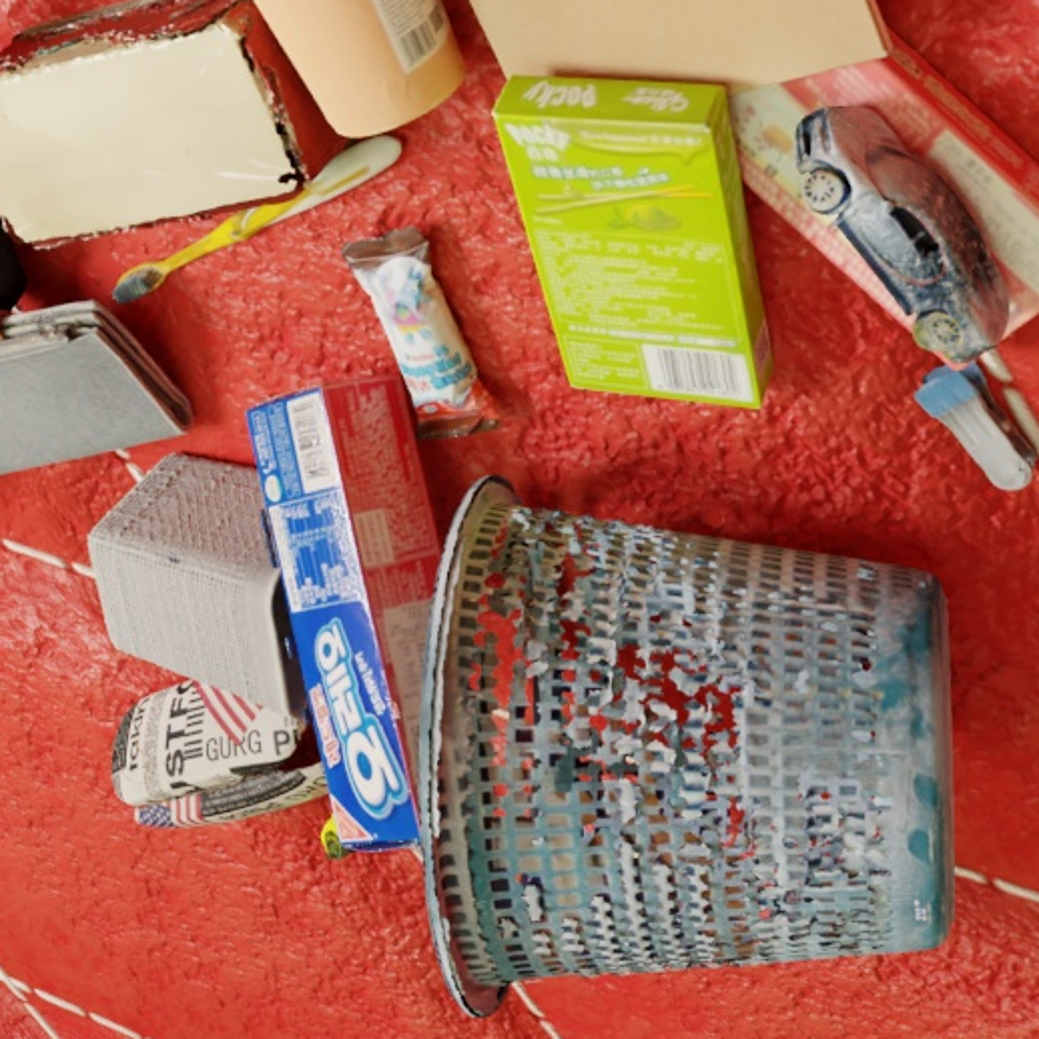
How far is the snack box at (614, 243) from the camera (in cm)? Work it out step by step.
Opposite edges: (606, 78), (660, 398)
Real size ≈ 12.7 cm
Apparent size = √((660 - 606)² + (398 - 78)²) = 325 px
Focal length ≈ 1840 px
Distance = focal length × real size / apparent size = 1840 × 12.7 / 325 = 71.9 cm
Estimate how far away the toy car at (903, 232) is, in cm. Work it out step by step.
Opposite edges: (812, 110), (997, 343)
Real size ≈ 10.4 cm
Apparent size = √((997 - 812)² + (343 - 110)²) = 298 px
Distance = focal length × real size / apparent size = 1840 × 10.4 / 298 = 64.2 cm
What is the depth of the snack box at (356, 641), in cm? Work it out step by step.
Opposite edges: (314, 388), (416, 843)
Real size ≈ 21.2 cm
Apparent size = √((416 - 314)² + (843 - 388)²) = 466 px
Distance = focal length × real size / apparent size = 1840 × 21.2 / 466 = 83.7 cm
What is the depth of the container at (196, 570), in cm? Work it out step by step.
Opposite edges: (196, 455), (250, 702)
Real size ≈ 12.5 cm
Apparent size = √((250 - 196)² + (702 - 455)²) = 253 px
Distance = focal length × real size / apparent size = 1840 × 12.5 / 253 = 90.9 cm
